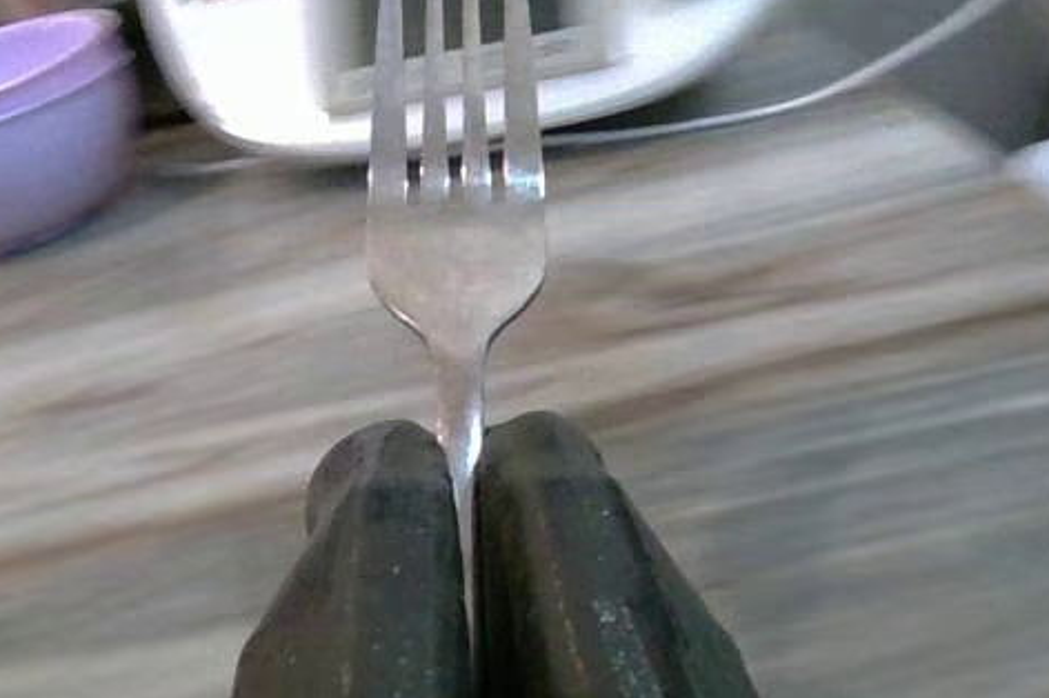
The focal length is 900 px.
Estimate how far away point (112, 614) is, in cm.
16.7
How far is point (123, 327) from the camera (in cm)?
27.3
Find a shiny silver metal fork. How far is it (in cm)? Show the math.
Location: (456, 247)
Edges: (367, 251), (545, 251)
Span in pixels = 545 - 367 = 178 px
Physical span ~ 2.4 cm
Depth = focal length * physical span / span in pixels = 900 * 2.4 / 178 = 12.1 cm
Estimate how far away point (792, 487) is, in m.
0.154
